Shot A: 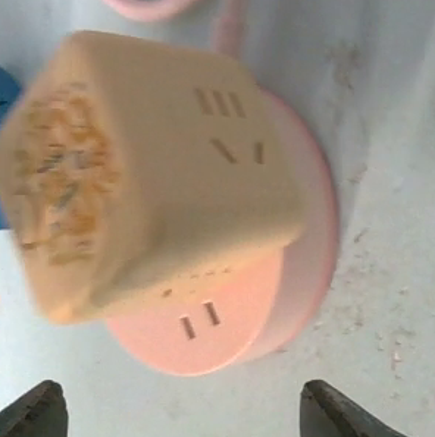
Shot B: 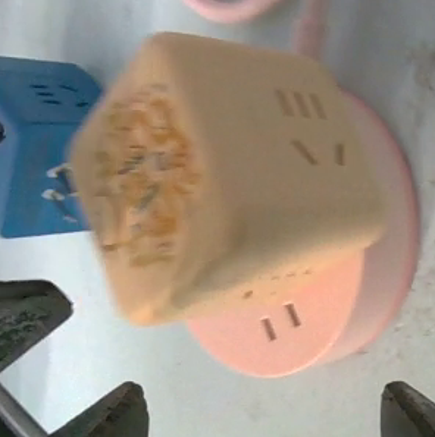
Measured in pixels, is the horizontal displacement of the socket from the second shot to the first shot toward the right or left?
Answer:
Left
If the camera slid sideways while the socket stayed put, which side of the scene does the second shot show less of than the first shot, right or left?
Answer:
Right
